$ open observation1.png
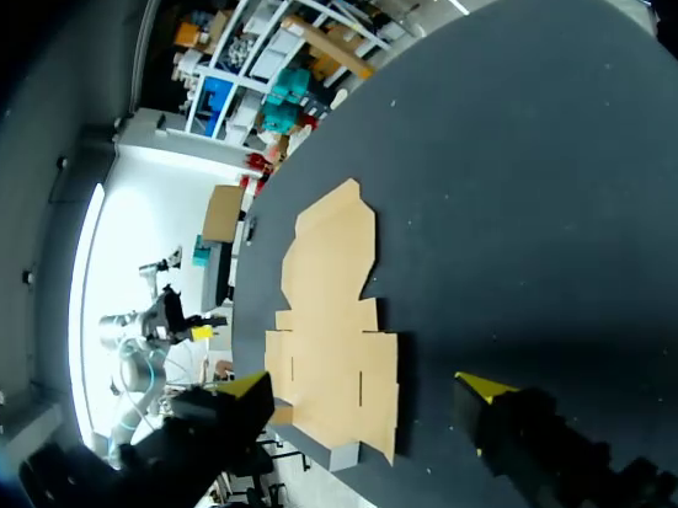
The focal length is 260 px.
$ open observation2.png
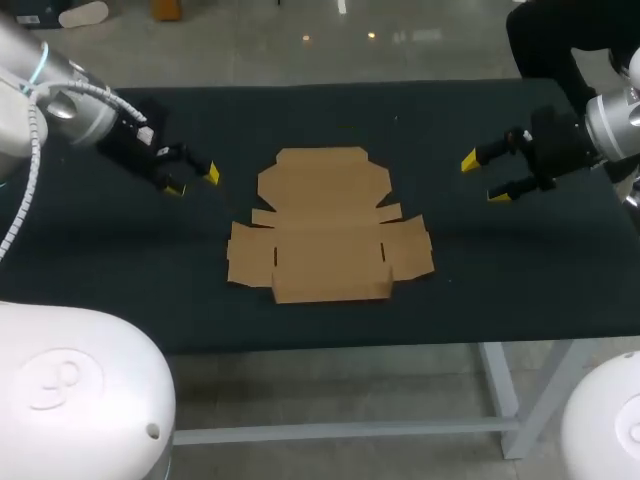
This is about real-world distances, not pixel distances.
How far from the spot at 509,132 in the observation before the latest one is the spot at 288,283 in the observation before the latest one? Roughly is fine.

~0.43 meters

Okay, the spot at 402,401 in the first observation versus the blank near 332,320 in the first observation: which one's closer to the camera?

the spot at 402,401 in the first observation

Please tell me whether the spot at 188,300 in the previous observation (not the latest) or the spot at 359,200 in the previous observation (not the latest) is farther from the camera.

the spot at 188,300 in the previous observation (not the latest)

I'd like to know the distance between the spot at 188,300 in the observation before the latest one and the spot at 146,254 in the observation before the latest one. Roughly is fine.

~0.83 meters

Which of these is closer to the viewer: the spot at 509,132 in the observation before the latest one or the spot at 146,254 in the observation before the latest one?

the spot at 509,132 in the observation before the latest one

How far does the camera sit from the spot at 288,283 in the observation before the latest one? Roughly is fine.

~0.49 meters

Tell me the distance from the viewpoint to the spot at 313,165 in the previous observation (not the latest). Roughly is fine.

~0.52 meters

